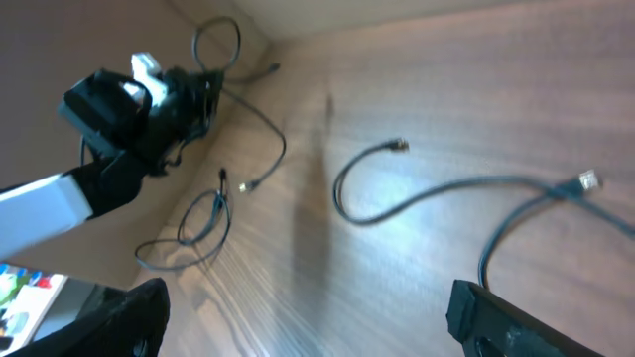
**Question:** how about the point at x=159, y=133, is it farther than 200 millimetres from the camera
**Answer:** Yes

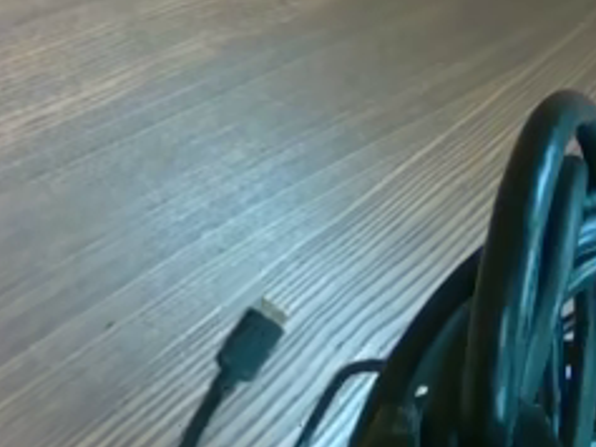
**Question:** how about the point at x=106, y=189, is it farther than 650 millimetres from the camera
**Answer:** No

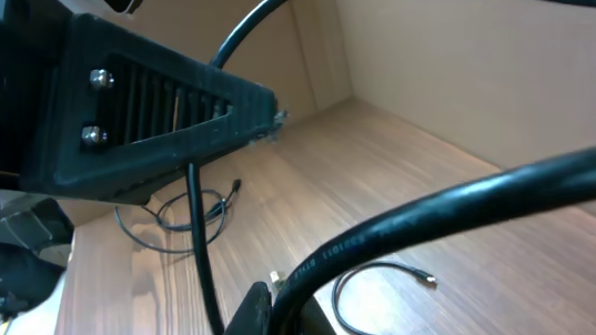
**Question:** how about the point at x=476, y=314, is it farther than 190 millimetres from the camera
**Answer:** Yes

